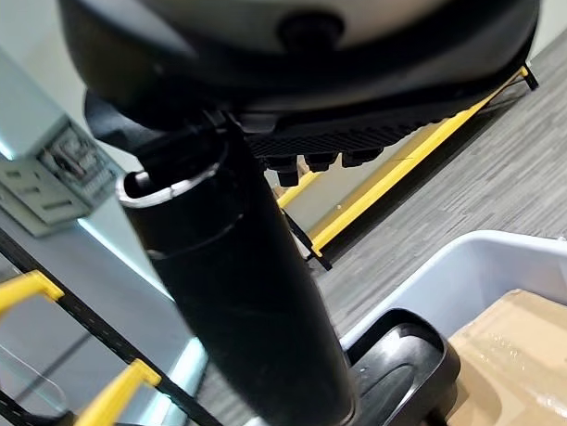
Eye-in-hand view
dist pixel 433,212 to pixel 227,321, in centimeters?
approximately 156.8 centimeters
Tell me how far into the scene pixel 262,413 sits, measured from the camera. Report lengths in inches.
approximately 3.0 inches
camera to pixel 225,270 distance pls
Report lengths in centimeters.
approximately 6.1 centimeters
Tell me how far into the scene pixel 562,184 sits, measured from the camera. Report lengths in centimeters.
approximately 100.1 centimeters
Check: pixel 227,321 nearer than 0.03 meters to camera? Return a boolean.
false
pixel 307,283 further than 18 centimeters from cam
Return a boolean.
false
